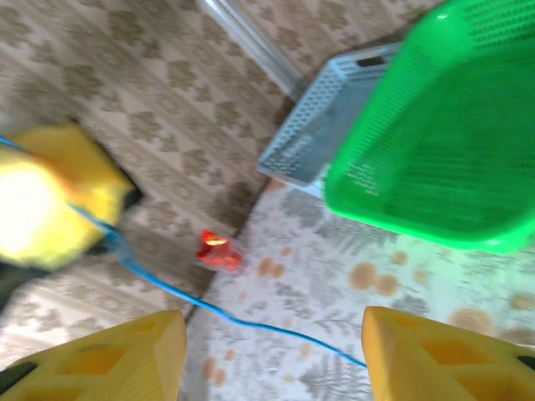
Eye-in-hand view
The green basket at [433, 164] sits 44.2 cm from the gripper's fingertips.
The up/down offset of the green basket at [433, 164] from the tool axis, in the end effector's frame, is 7.8 cm down.
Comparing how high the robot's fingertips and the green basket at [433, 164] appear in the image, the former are lower.
